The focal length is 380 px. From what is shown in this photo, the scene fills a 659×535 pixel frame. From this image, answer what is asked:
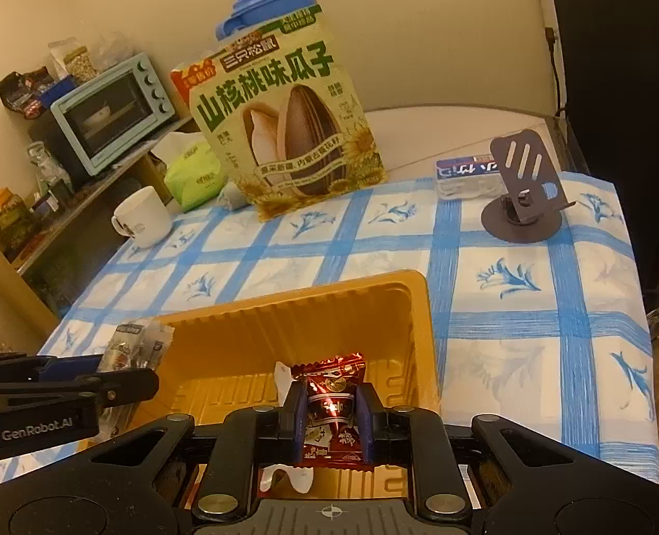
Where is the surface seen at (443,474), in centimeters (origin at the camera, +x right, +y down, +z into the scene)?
(2.1, 3.8, 6.3)

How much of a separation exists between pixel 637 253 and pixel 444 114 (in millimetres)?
585

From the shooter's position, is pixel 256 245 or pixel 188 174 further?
pixel 188 174

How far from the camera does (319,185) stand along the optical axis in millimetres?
514

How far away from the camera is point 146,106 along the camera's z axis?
1235 millimetres

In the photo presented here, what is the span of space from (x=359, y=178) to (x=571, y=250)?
292 millimetres

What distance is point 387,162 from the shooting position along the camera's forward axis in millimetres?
560

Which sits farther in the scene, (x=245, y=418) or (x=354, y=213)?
(x=354, y=213)

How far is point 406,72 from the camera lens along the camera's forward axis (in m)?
1.00

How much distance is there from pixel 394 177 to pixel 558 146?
24.4cm

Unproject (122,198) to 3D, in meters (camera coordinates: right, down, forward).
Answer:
(-0.783, -0.274, 1.312)

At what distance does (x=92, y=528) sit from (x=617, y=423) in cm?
27.7

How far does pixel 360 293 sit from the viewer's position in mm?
274

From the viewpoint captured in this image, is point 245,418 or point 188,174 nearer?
point 245,418

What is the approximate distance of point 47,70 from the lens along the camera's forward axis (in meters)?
1.08

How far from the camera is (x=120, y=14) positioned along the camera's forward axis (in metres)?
1.08

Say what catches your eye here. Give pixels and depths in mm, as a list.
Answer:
- small dark red packet [332,407]: 132 mm

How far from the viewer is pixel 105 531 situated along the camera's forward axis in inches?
1.62
